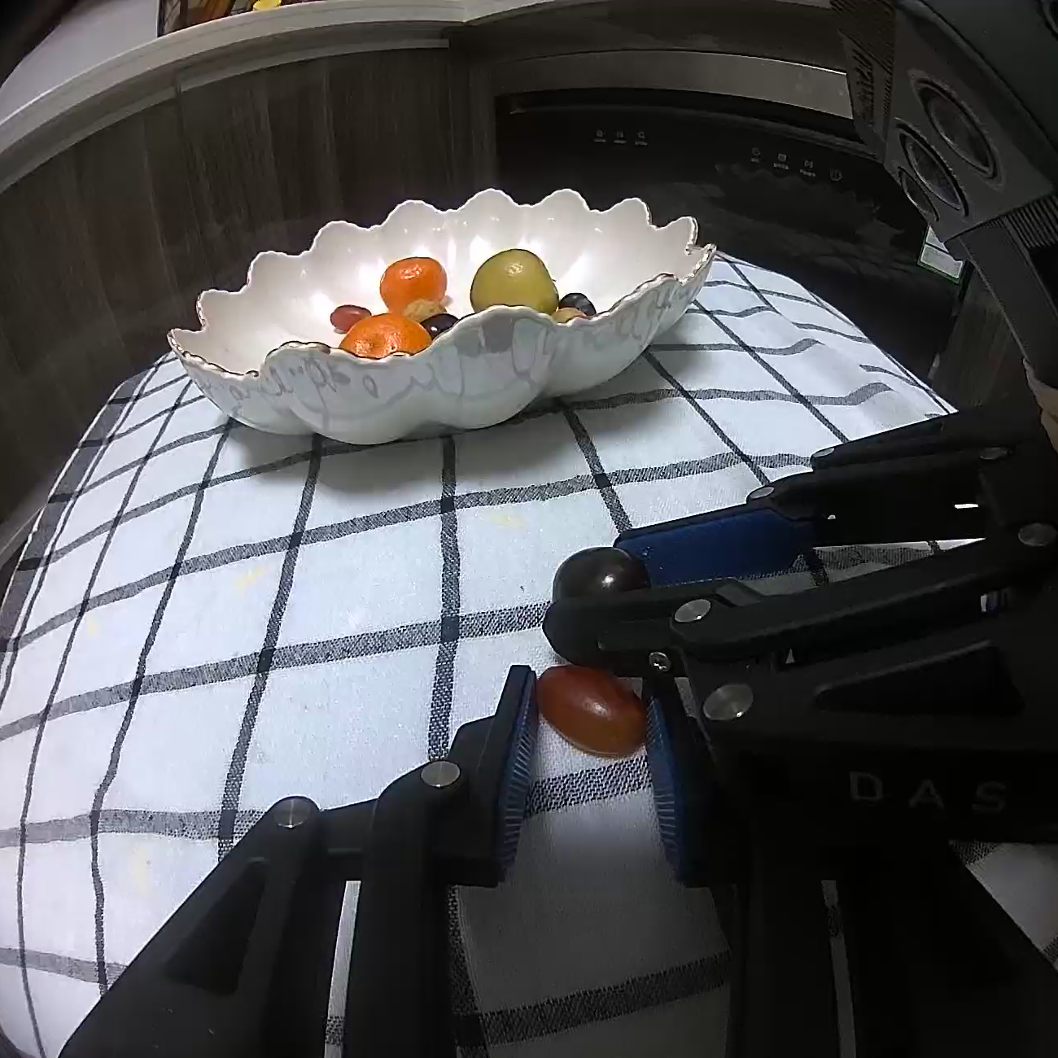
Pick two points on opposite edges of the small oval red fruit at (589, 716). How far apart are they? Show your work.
True size ≈ 2.1 cm
Edge pixels: (583, 752), (599, 669)
Size in pixels = sqrt((599 - 583)^2 + (752 - 669)^2) = 85 px
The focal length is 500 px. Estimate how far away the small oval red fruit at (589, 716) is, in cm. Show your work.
Distance from the camera = focal length * true size / size in pixels = 500 * 2.1 / 85 = 12.4 cm
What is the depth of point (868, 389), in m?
0.220
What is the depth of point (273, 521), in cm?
17.2
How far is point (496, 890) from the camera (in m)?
0.094
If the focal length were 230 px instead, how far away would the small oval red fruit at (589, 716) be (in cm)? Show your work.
Distance from the camera = focal length * true size / size in pixels = 230 * 2.1 / 85 = 5.7 cm
